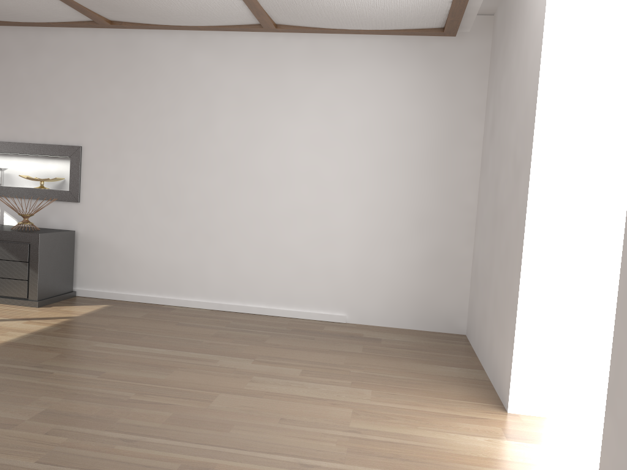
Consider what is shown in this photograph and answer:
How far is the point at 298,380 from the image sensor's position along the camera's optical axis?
3110 millimetres

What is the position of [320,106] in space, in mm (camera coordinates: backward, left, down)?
(-4575, -59, -1086)

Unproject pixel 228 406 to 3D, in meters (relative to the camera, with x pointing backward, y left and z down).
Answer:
(-2.66, 0.42, 0.84)

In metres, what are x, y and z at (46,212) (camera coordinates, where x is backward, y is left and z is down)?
(-5.01, 2.46, -0.21)

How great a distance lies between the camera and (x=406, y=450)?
2313 mm

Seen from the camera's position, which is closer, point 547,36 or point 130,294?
point 547,36

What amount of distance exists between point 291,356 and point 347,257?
1.29m

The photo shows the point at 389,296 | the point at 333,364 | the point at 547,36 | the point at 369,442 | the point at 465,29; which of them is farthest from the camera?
the point at 389,296

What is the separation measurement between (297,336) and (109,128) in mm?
2551

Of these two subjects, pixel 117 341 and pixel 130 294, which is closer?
pixel 117 341

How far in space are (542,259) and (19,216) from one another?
4.53 metres

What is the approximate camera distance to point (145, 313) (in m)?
4.51

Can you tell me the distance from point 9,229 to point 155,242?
1.21 metres

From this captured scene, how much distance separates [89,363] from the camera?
3.15m

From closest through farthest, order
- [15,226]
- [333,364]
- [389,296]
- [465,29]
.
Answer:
[333,364]
[465,29]
[389,296]
[15,226]

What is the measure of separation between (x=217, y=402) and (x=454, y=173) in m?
2.73

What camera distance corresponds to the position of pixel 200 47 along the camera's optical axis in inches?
185

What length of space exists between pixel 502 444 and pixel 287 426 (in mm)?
970

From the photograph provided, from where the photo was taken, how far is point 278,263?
471 cm

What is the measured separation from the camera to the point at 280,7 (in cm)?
379

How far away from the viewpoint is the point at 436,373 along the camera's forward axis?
341 cm

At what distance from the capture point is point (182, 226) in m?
4.82

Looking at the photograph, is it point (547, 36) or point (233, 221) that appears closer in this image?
point (547, 36)
